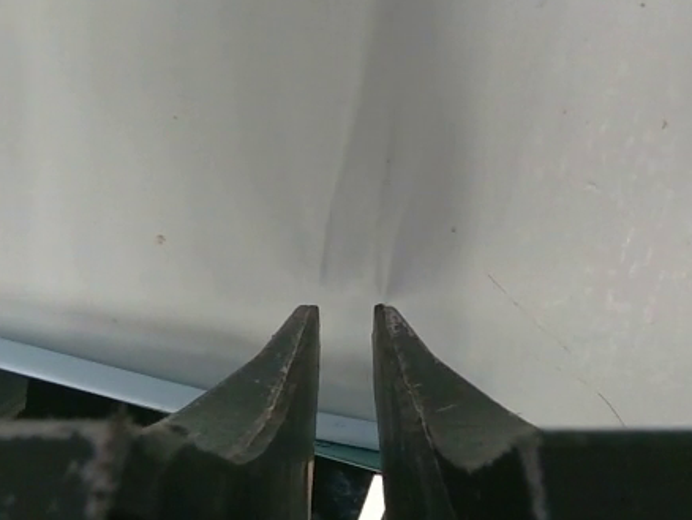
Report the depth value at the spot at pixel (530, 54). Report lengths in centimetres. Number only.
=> 13.5
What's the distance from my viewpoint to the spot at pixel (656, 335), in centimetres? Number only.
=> 15.0
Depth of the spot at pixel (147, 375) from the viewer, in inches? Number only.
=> 7.2
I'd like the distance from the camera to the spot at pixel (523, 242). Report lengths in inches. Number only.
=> 5.9
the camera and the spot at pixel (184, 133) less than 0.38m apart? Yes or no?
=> Yes
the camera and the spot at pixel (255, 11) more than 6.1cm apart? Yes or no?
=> Yes
